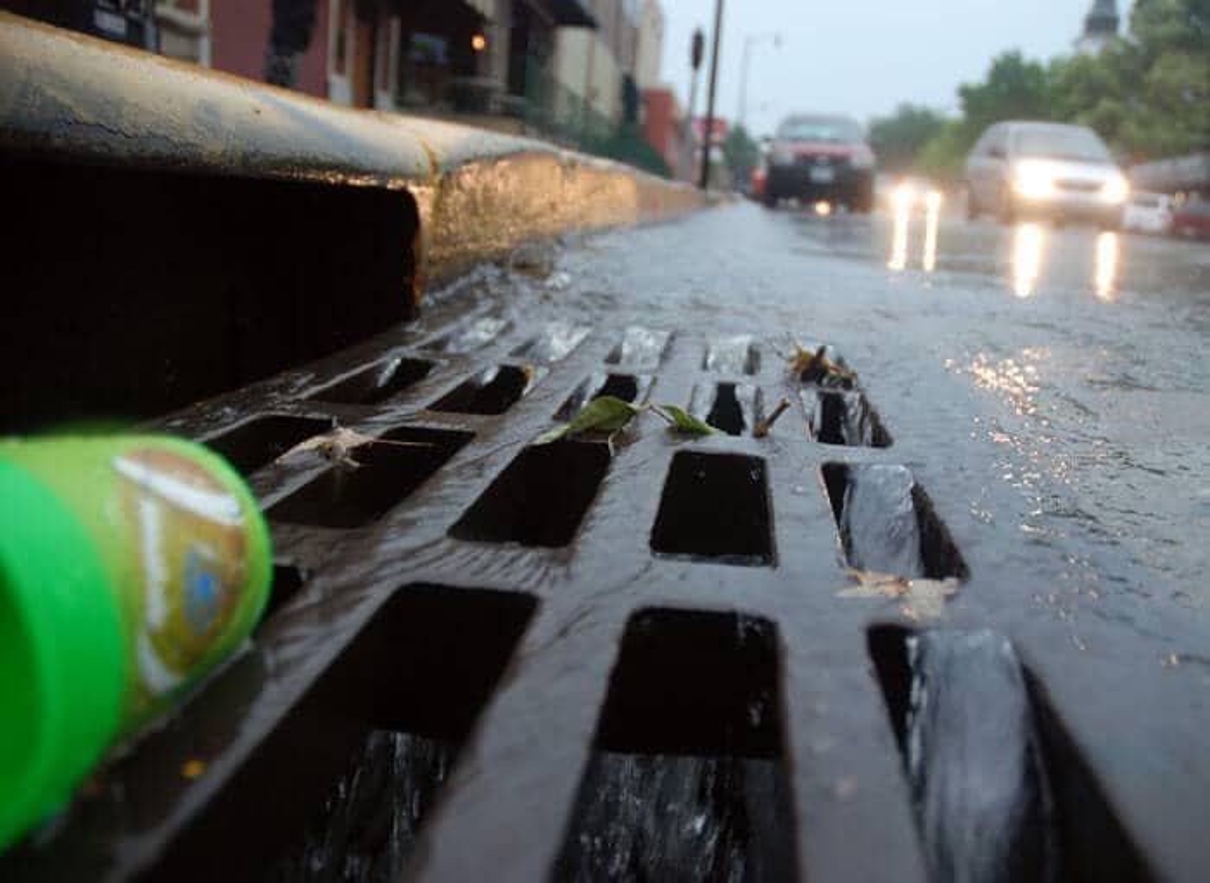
<question>is the camera less than 1100 millimetres away from the rectangular grate opening at (370, 479)
(Y/N)</question>
<answer>Y</answer>
<question>does the camera sit more than 600 millimetres from point (123, 403)
(Y/N)</question>
<answer>Y</answer>
<question>What's the range from the camera to point (702, 679)?</question>
<answer>535 millimetres</answer>
<question>In this photo, does point (752, 624) lie less than 300 millimetres from the point the shot was taken from? (Y/N)</question>
<answer>N</answer>
<question>What depth would a depth sensor at the camera report for point (386, 486)?</question>
<answer>697 millimetres</answer>
<question>Point (752, 624) from the rectangular grate opening at (370, 479), distance?</question>
<answer>218 millimetres</answer>
<question>How far apart, point to point, are point (702, 679) and point (386, 486)?</question>
<answer>214 millimetres</answer>
